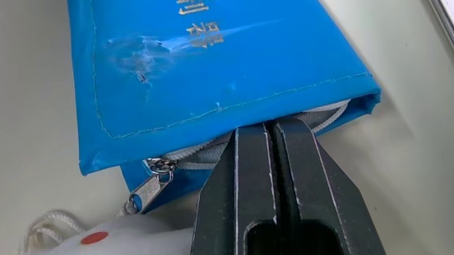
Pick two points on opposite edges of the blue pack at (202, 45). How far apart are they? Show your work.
Actual size ≈ 9.1 cm
Endpoints: (72, 58), (342, 33)
Size in the image = sqrt((342 - 72)^2 + (58 - 33)^2) = 271 px
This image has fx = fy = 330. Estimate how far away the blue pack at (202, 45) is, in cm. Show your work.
Depth = focal length * actual size / size in the image = 330 * 9.1 / 271 = 11.1 cm
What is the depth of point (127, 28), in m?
0.107
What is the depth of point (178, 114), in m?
0.089
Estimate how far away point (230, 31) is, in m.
0.108
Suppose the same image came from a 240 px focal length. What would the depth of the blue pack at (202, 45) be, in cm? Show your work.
Depth = focal length * actual size / size in the image = 240 * 9.1 / 271 = 8.1 cm
